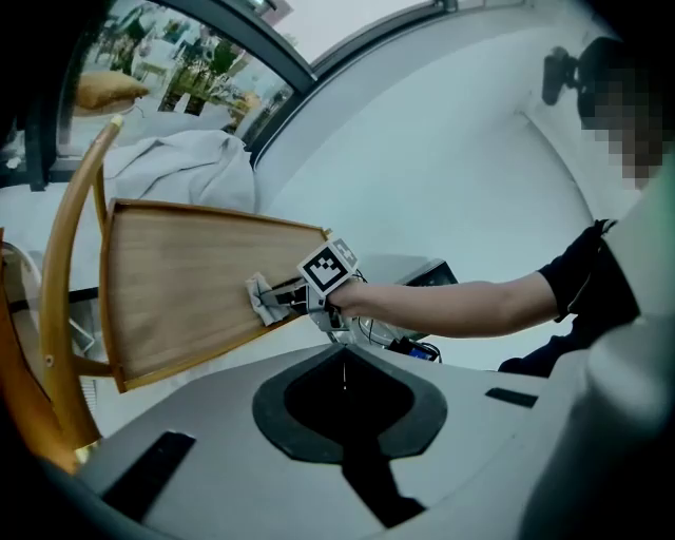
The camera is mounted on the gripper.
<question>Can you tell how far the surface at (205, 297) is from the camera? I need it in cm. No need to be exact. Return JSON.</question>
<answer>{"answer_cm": 22}</answer>
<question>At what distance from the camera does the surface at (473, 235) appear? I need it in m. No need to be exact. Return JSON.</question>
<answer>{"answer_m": 1.07}</answer>
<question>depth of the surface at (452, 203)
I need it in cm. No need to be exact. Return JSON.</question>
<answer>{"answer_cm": 109}</answer>
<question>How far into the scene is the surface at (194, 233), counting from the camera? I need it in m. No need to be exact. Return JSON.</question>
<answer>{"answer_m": 0.25}</answer>
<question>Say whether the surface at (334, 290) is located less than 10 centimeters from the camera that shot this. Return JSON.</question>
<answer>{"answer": false}</answer>
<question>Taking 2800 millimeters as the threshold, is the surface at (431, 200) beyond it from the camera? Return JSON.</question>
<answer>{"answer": false}</answer>
